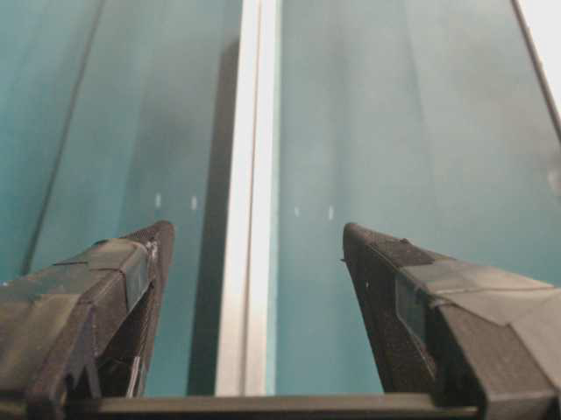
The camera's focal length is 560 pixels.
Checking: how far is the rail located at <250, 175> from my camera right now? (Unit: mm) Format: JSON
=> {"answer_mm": 468}
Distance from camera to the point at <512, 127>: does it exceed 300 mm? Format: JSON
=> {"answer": true}
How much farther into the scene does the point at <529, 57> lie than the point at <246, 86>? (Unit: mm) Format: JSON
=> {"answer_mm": 99}
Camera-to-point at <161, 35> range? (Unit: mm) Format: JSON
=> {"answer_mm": 600}
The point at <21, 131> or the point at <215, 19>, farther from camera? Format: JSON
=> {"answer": "point at <215, 19>"}
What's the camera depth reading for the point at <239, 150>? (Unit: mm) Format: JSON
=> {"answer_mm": 485}
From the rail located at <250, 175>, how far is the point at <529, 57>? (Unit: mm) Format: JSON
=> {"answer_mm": 379}
